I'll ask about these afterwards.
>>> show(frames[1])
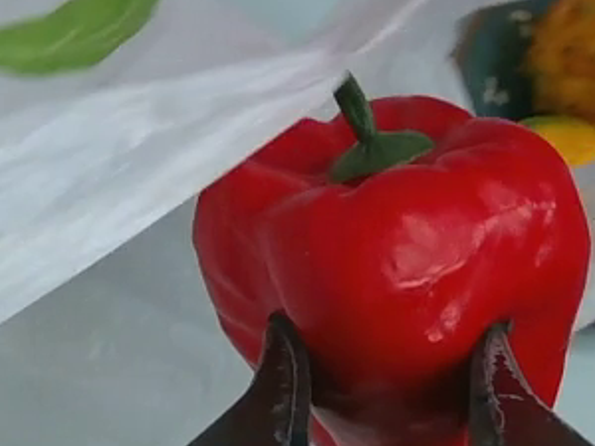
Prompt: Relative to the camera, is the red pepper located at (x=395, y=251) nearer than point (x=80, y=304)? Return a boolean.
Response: True

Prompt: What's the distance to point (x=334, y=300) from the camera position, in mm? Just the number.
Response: 118

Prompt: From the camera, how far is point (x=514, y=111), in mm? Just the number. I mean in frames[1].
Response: 415

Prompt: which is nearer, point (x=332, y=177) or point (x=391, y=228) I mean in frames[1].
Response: point (x=391, y=228)

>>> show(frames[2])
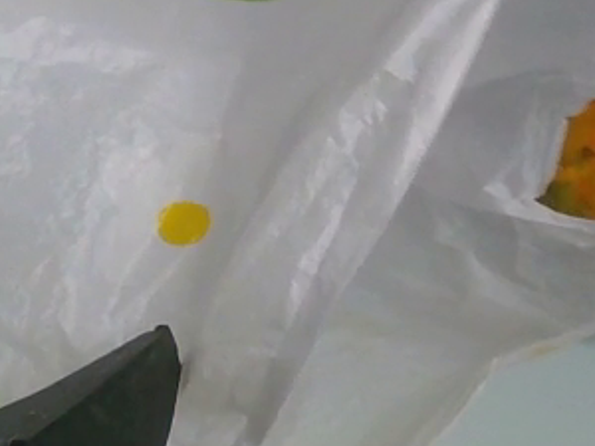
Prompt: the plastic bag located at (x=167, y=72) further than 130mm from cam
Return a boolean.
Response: True

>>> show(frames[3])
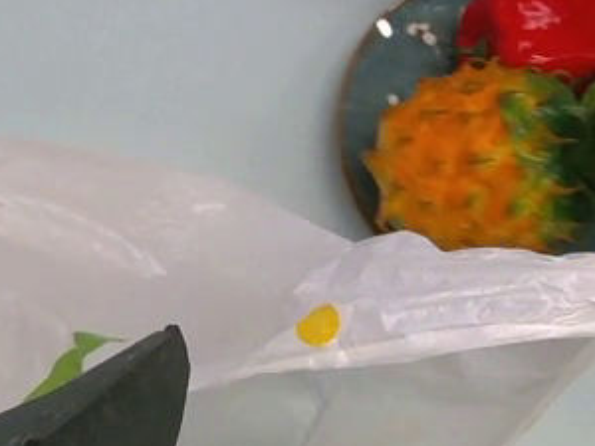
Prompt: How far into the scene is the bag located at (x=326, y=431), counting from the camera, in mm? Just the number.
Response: 423

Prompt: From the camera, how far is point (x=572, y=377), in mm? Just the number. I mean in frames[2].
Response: 415

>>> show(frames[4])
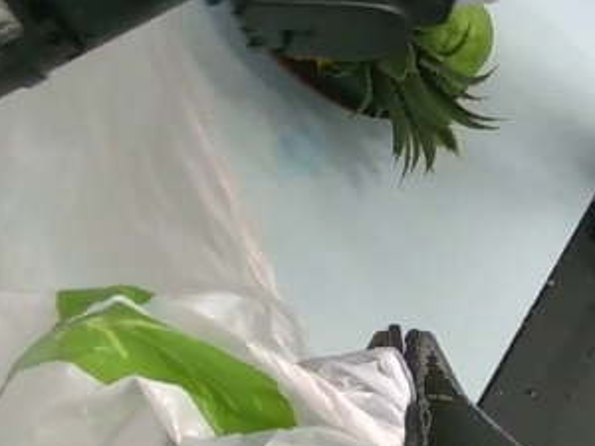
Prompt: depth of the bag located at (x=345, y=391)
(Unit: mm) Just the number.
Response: 110

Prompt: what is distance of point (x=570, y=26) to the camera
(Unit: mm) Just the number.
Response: 689

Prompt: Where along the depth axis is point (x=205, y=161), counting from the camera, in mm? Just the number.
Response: 482

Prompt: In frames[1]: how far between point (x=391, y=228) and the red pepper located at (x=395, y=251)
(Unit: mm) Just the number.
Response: 3

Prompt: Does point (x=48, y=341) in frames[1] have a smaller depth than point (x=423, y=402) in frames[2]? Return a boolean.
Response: True

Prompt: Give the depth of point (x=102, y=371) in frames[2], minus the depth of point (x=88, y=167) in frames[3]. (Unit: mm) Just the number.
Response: -250

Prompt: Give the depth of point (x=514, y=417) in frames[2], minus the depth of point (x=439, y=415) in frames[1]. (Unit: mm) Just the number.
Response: 271

